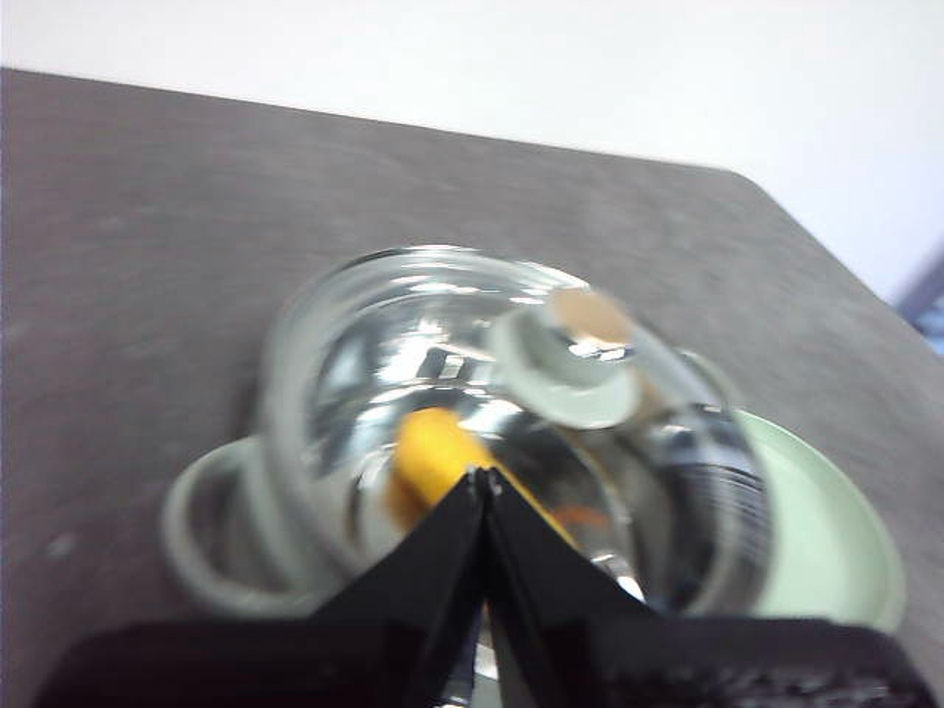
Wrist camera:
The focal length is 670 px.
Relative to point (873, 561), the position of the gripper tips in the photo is higher.
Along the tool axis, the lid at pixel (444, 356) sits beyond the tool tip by 0.248m.
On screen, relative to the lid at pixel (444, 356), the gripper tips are lower.
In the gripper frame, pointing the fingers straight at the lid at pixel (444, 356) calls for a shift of 0.022m to the left and 0.065m down.
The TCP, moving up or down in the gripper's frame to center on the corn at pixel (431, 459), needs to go 0.072m down.
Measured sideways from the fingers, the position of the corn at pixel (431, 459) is 0.022m to the left.
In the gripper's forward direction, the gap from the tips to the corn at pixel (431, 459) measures 0.141m.
